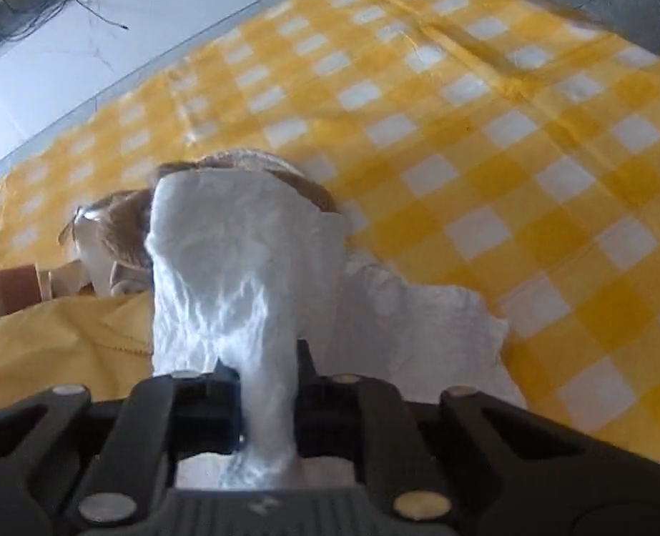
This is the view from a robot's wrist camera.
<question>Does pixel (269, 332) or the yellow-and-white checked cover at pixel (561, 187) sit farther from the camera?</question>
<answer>yellow-and-white checked cover at pixel (561, 187)</answer>
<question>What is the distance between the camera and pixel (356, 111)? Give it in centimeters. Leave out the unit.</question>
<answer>38.3</answer>
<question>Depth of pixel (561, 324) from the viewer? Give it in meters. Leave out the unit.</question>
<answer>0.238</answer>
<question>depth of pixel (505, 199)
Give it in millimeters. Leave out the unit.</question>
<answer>291</answer>
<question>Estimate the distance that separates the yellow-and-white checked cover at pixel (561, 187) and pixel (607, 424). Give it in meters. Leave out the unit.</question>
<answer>0.136</answer>
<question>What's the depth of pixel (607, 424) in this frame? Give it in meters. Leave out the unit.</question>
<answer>0.204</answer>
